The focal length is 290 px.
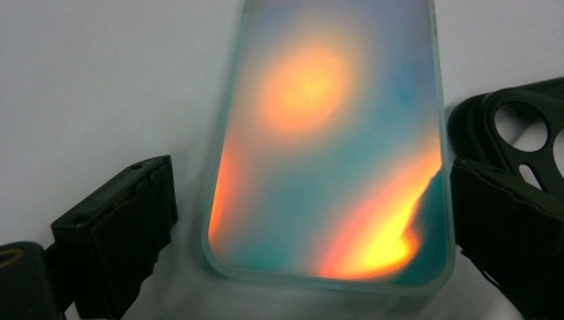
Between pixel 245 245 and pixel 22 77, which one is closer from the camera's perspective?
pixel 245 245

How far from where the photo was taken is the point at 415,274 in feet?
0.293

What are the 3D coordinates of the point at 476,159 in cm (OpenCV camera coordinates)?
(6.3, 0.0, 9.5)

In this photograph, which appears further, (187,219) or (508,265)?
(187,219)

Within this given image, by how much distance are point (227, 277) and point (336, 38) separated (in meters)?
0.099

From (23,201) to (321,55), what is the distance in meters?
0.118

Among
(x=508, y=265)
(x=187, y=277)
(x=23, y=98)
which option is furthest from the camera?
(x=23, y=98)

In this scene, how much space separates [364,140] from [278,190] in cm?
3.6

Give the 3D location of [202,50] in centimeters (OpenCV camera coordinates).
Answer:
(-3.2, -4.4, 11.8)

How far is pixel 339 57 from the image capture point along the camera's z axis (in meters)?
0.116

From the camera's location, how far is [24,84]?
11.3 cm

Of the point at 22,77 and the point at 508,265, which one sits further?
the point at 22,77

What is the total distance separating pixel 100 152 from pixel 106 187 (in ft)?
0.133

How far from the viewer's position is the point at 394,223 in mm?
94

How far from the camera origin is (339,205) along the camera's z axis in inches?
3.81

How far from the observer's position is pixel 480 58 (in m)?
0.117

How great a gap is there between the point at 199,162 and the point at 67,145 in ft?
0.159

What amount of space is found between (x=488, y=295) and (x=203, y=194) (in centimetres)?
9.5

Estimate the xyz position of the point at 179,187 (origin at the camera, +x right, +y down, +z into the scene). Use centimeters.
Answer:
(-3.5, 0.9, 9.9)

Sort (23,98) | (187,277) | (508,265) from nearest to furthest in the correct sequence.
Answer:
(508,265)
(187,277)
(23,98)

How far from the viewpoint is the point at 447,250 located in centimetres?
9.2

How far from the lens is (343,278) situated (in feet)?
0.292

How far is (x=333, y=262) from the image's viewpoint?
0.091 m
